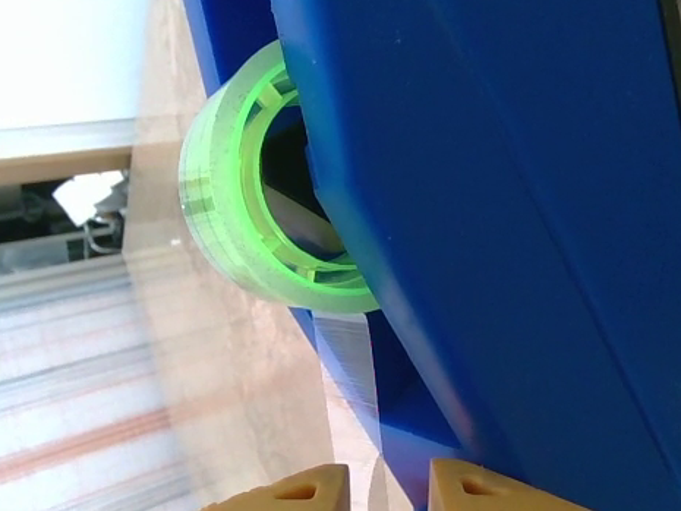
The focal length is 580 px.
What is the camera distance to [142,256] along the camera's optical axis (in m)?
0.742

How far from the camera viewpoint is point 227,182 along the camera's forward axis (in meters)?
0.080

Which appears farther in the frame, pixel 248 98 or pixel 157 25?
pixel 157 25

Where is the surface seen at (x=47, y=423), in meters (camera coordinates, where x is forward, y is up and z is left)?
(0.855, -0.244, 0.421)

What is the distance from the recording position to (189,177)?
8.7 cm

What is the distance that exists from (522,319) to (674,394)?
0.031 metres

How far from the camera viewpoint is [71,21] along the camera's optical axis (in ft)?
1.670

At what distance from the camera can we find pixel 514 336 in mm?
77

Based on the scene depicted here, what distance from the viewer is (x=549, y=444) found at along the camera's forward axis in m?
0.079

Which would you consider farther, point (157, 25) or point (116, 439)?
point (116, 439)

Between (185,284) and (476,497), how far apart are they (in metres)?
0.491

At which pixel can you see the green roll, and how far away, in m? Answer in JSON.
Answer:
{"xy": [237, 196], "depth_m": 0.080}

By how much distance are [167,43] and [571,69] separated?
38.1cm

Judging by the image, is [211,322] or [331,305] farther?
[211,322]

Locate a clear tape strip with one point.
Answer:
(355, 369)

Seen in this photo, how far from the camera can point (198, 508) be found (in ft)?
2.672

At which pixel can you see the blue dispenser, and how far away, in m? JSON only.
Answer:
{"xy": [539, 224], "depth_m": 0.078}

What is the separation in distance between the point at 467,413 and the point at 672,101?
6.1 cm

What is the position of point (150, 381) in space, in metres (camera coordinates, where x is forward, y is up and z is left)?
(0.917, -0.197, 0.295)

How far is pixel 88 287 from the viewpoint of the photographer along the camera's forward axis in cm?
92.6
